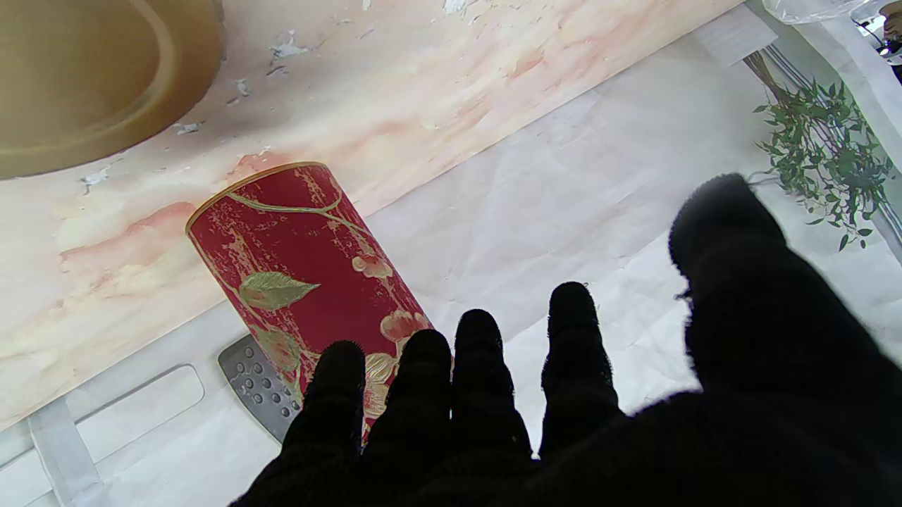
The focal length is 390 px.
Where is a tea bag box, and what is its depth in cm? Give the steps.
Position in the image: (303, 282)
Endpoints: (254, 337), (383, 251)
Apparent span = sqrt((383 - 254)^2 + (337 - 251)^2) = 155 px
Physical span ≈ 9.5 cm
Distance from the camera = focal length * physical span / apparent span = 390 * 9.5 / 155 = 23.9 cm
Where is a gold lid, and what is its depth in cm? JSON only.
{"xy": [92, 78], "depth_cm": 9.9}
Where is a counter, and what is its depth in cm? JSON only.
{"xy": [423, 105], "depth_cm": 27.8}
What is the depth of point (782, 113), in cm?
65.4
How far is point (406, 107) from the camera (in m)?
0.264
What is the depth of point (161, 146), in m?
0.159
